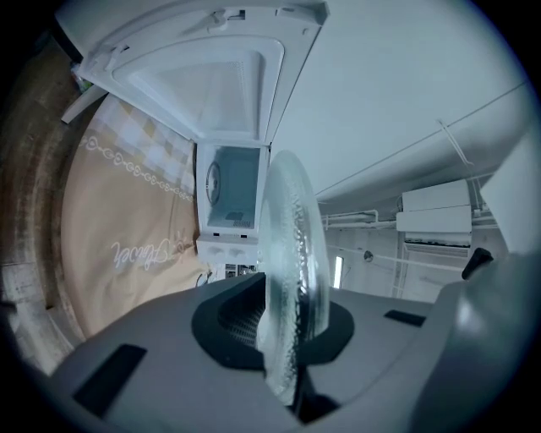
Q1. Find how much deeper the spot at (348, 261) is than the spot at (320, 154) in this image. Use millimeters. No need to be exact.
A1. 2109 mm

Q2. Quick one: depth of the spot at (207, 183), in millimeters? No need to be exact.
A2. 415 mm

Q3. How distant is the spot at (348, 261) from the spot at (246, 134), in millimeters? No need to be exact.
A3. 3996 mm

Q4. i need the depth for the spot at (268, 100)
Use millimeters. No need to be exact.
A4. 142 mm

Q5. Range to the spot at (227, 100), in millimeters? No need to be exact.
A5. 151 mm

Q6. Compute the norm of the vector from the spot at (320, 154) to the spot at (268, 100). Use millimeters. No need to be exact.
A6. 1124 mm

Q7. Let me check the distance from the spot at (207, 183) to the spot at (340, 260). Use millimeters. No need to be exact.
A7. 2981 mm

